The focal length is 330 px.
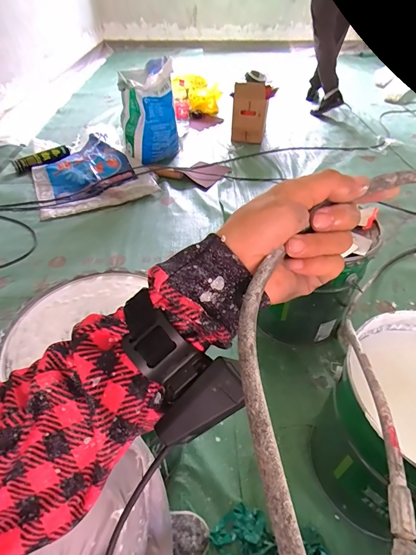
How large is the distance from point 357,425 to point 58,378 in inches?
22.74

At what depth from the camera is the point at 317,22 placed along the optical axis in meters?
2.005

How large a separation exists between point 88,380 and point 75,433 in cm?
3.7

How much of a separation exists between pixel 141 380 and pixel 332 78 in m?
2.485

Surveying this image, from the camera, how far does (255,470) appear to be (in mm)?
691

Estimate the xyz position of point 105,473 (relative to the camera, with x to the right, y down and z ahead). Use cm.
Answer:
(-6.4, 12.1, 20.2)

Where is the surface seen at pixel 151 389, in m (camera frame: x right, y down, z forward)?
(-0.039, 0.077, 0.224)

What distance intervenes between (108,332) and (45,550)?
0.176 m

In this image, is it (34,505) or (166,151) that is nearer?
(34,505)

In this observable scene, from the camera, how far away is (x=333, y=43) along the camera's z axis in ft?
6.859

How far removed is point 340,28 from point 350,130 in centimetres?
65.7

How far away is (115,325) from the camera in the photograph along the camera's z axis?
21.9cm

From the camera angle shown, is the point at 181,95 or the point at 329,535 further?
the point at 181,95

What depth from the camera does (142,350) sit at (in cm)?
21.3

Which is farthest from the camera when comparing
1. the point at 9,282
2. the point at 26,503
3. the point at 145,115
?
the point at 145,115

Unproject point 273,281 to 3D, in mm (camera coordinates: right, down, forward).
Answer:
(45, 3, 226)

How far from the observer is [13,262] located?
1148 mm

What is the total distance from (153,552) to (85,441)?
0.339 meters

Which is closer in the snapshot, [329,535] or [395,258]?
[329,535]

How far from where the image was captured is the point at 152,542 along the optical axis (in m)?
0.425

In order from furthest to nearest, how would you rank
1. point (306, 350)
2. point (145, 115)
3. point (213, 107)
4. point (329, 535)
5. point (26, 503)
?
point (213, 107) → point (145, 115) → point (306, 350) → point (329, 535) → point (26, 503)

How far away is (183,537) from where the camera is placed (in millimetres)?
574

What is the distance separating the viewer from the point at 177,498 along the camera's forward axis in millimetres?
655
